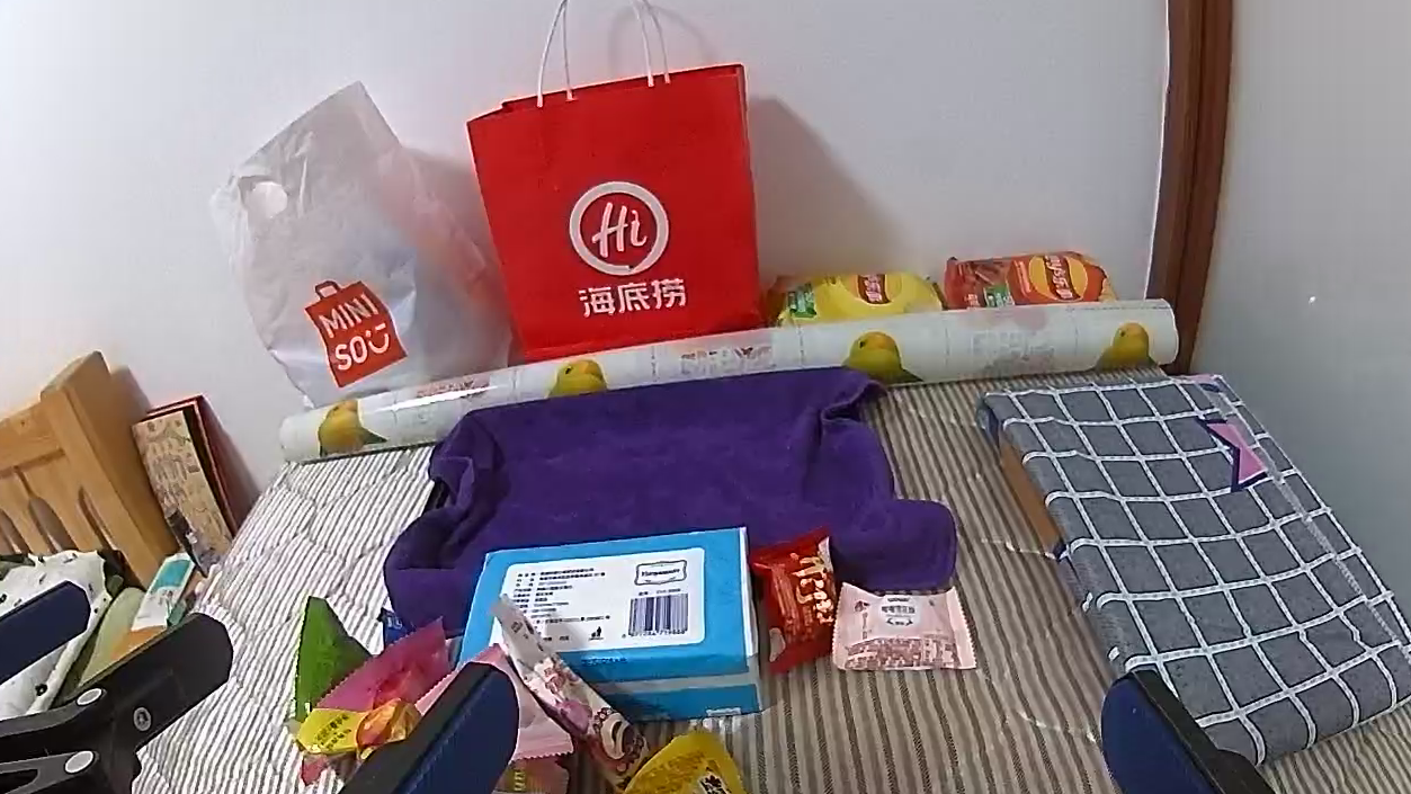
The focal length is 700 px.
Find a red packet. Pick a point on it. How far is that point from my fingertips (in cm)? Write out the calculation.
Where the fingertips would meet: pixel (814, 664), depth ≈ 12.9 cm
Red packet: pixel (796, 597), depth ≈ 36.9 cm
Ahead = object depth - fingertip depth = 36.9 - 12.9 = 24.0 cm
Right of the fingertips ≈ -0.7 cm
Down from the fingertips ≈ 3.0 cm
Straight-line distance = √(ahead² + right² + down²) = √(24.0² + (-0.7)² + 3.0²) = 24.2 cm
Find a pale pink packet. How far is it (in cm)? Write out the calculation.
Location: (900, 631)
Opposite edges: (833, 627), (970, 627)
Size in pixels = 970 - 833 = 137 px
Actual size ≈ 7.8 cm
Distance from the camera = focal length × actual size / size in pixels = 700 × 7.8 / 137 = 39.9 cm
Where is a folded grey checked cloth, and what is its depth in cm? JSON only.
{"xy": [1202, 541], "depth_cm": 39.8}
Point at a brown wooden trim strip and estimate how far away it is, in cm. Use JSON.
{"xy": [1190, 45], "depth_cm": 54.2}
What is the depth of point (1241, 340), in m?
0.640
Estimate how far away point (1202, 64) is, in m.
0.551
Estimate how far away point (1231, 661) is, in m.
0.326
